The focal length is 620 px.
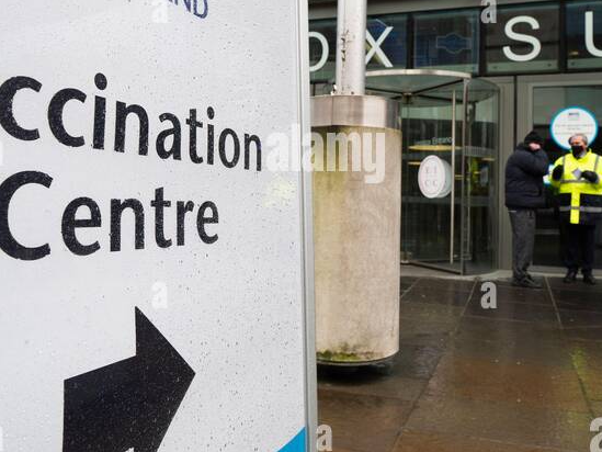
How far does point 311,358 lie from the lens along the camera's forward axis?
1.74 m

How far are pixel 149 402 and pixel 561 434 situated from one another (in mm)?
2590

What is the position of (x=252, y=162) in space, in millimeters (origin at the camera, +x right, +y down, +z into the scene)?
(-112, -154, 1490)

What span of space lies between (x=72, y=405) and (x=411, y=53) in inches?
363

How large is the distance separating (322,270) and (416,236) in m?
5.70

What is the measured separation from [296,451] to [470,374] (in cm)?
264

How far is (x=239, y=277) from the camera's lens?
1416 mm

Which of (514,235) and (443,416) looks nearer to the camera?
(443,416)

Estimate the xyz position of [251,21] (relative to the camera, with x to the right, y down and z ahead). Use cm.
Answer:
(-12, -50, 150)

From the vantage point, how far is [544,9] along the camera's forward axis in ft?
28.2

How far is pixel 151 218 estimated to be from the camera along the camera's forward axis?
1131 millimetres

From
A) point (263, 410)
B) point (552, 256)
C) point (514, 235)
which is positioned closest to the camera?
point (263, 410)

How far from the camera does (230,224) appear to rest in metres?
1.38

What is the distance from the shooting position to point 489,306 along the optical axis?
6.29 meters

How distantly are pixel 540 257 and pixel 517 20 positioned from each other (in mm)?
3711

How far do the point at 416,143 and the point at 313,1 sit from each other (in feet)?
10.5

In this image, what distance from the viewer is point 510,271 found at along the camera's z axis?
8743mm

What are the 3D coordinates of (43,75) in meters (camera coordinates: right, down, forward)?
(-0.37, -0.22, 0.92)

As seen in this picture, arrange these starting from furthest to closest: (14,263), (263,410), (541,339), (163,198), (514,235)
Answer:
(514,235) > (541,339) > (263,410) > (163,198) > (14,263)

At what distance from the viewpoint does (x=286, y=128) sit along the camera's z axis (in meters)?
1.67

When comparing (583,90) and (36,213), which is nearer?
(36,213)

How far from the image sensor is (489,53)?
8.84 meters
